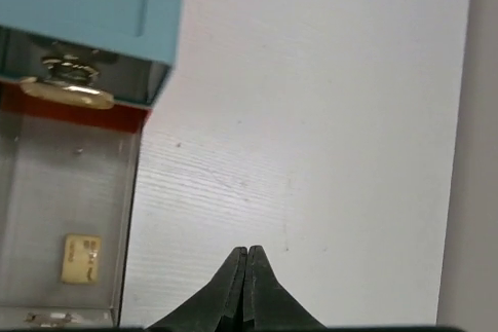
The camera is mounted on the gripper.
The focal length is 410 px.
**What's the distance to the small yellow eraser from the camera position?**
Estimated at 27.0 centimeters.

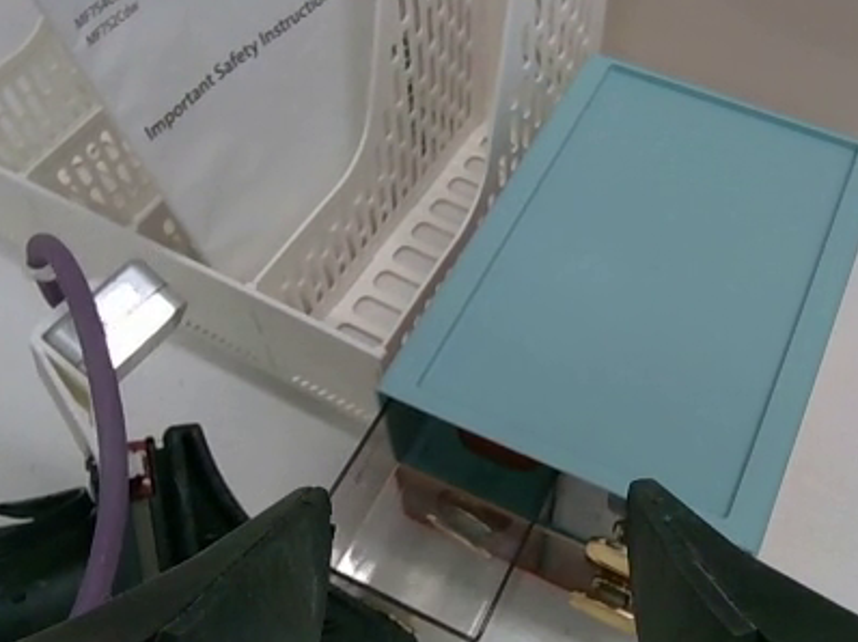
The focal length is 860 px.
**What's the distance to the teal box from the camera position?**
Estimated at 36.6 centimeters.

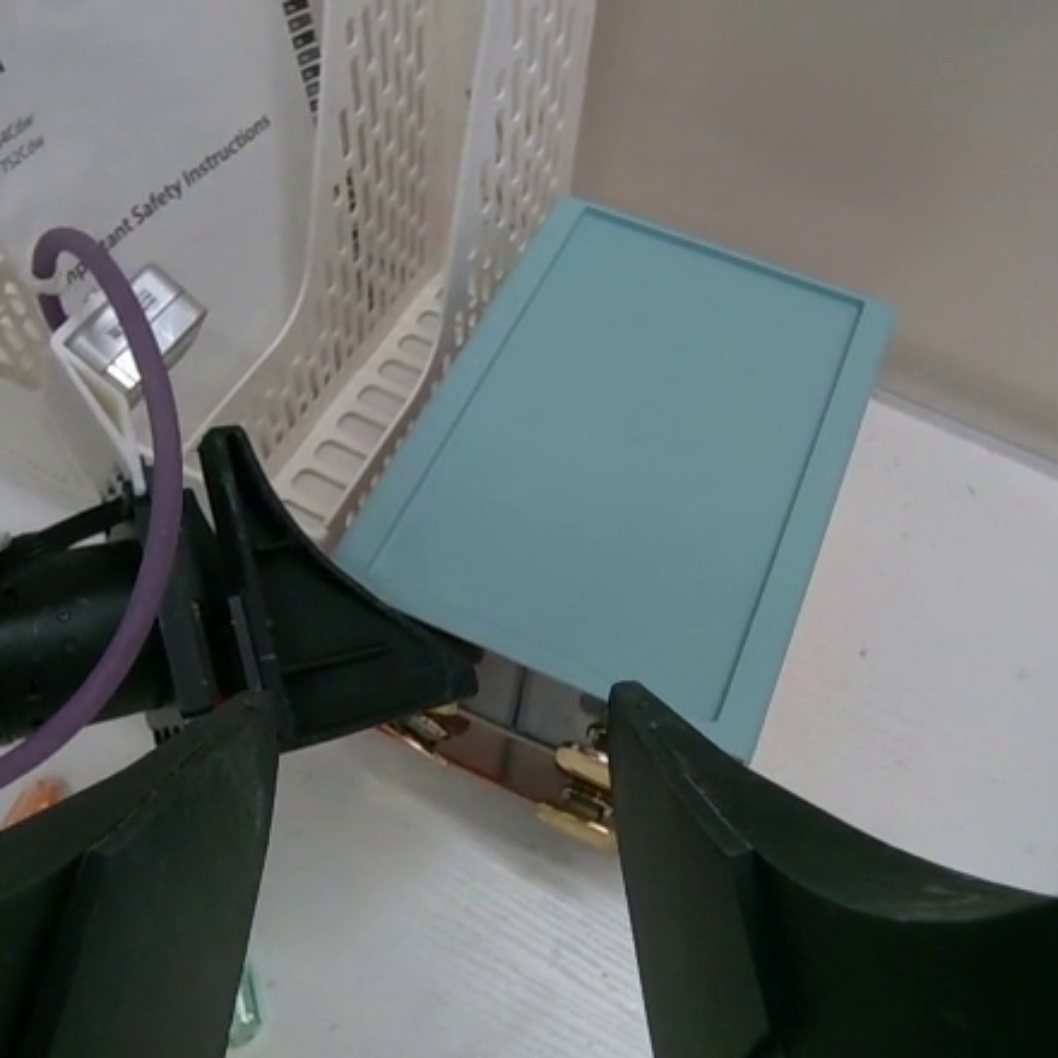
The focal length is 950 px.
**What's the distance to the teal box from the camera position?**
Estimated at 36.1 centimeters.

